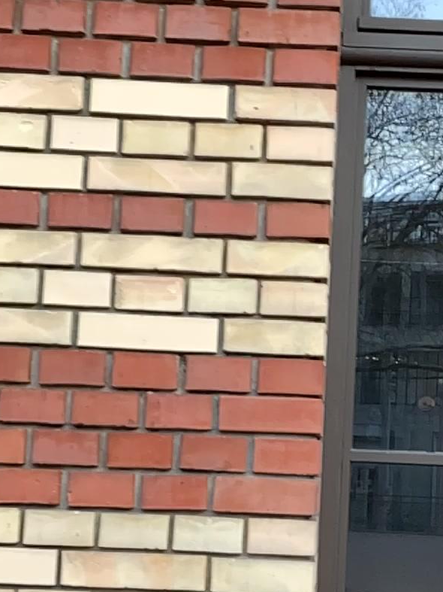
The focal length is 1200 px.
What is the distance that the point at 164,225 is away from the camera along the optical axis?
7.06ft

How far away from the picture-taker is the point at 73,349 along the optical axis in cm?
214

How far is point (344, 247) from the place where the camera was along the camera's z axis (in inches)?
93.5

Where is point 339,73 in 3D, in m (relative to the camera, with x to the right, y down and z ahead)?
(0.23, -0.44, 2.38)

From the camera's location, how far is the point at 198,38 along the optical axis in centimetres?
219

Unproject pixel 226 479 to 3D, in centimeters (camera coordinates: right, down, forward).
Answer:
(1, 32, 208)

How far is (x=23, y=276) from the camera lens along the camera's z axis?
85.4 inches

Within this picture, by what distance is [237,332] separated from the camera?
2.11 metres

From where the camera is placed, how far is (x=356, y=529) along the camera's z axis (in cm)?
241

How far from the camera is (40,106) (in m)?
2.20

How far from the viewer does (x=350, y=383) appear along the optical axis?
2375 mm

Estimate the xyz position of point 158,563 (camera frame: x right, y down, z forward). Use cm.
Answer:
(-11, 46, 208)
